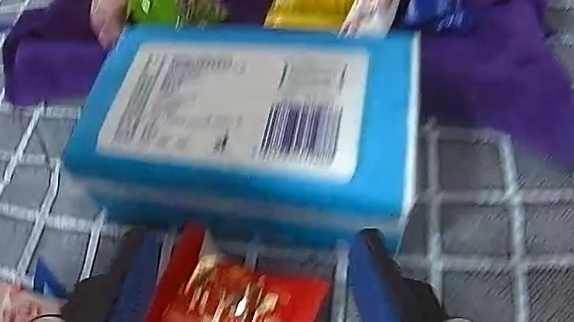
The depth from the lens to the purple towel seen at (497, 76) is 21.6cm.
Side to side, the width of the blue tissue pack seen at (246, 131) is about 10.2cm.
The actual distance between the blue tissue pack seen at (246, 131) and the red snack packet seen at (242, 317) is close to 7.9cm.
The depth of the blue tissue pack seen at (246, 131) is 19.2cm.
